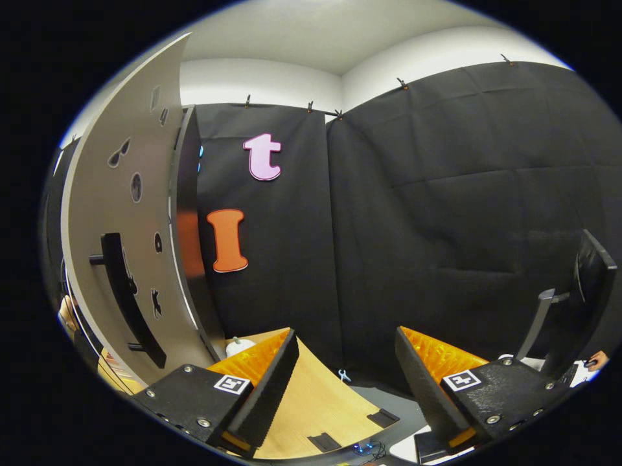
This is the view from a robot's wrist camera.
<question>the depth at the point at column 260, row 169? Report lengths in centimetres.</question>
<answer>Approx. 107.7 centimetres.</answer>
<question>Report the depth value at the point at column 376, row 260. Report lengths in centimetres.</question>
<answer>Approx. 96.7 centimetres.</answer>
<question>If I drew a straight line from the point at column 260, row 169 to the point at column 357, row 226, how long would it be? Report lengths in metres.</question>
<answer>Approx. 0.654 metres.</answer>
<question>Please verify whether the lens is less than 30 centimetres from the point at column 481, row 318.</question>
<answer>No.</answer>
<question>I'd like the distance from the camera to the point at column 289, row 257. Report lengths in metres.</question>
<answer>Approx. 1.158 metres.</answer>
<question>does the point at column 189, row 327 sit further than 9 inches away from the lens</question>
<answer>Yes.</answer>
